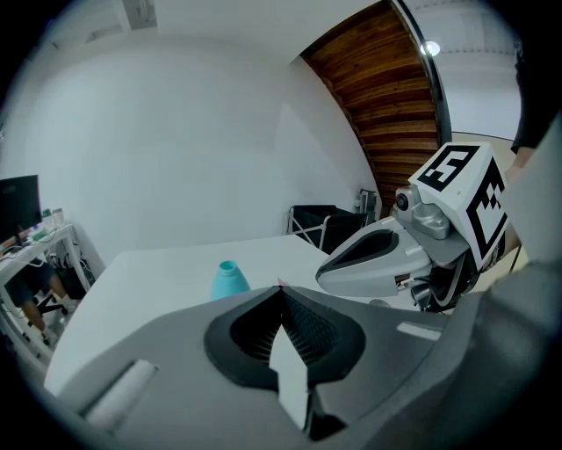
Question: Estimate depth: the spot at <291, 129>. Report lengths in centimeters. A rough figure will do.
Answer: approximately 117 centimeters

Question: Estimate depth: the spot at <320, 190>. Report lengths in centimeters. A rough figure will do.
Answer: approximately 158 centimeters

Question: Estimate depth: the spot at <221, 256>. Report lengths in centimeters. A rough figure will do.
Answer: approximately 43 centimeters

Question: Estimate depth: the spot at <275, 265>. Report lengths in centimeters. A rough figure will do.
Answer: approximately 40 centimeters

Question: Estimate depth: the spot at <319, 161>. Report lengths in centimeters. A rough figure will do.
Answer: approximately 145 centimeters

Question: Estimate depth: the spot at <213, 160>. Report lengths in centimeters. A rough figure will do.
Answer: approximately 93 centimeters

